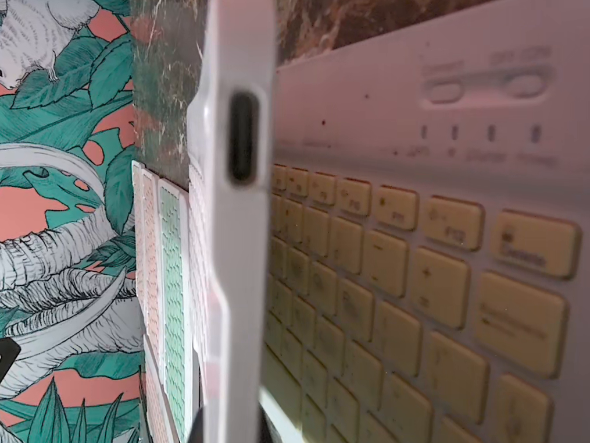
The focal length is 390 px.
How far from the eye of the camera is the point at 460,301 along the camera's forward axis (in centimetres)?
9.3

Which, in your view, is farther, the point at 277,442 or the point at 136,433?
the point at 136,433

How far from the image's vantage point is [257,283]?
5.6 centimetres

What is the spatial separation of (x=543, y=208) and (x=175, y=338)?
36.0cm

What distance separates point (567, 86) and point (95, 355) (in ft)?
2.85

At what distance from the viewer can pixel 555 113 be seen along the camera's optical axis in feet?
0.24

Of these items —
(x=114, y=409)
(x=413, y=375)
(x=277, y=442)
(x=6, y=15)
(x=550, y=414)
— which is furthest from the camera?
(x=114, y=409)

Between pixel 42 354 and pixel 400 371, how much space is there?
81.8cm

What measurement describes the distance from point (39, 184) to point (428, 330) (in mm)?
746

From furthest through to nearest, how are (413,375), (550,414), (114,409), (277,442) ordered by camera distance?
1. (114,409)
2. (277,442)
3. (413,375)
4. (550,414)

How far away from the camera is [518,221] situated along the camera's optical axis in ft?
0.27

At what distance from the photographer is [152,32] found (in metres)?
0.44

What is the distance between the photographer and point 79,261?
0.71 metres

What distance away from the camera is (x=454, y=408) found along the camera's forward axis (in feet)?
0.32

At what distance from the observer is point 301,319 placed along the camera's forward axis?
15.5 cm

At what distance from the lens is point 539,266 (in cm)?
7.9

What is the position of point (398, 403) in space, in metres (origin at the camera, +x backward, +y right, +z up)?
(-0.113, 0.026, -0.044)

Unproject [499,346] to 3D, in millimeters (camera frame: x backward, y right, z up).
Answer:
(-87, 39, -22)

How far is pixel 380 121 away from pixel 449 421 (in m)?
0.07

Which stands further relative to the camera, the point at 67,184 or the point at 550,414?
the point at 67,184

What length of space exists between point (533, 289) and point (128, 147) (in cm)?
74.8

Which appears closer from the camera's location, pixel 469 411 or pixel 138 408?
pixel 469 411

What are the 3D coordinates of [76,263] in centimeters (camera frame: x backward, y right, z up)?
(-70.5, -42.9, -7.8)
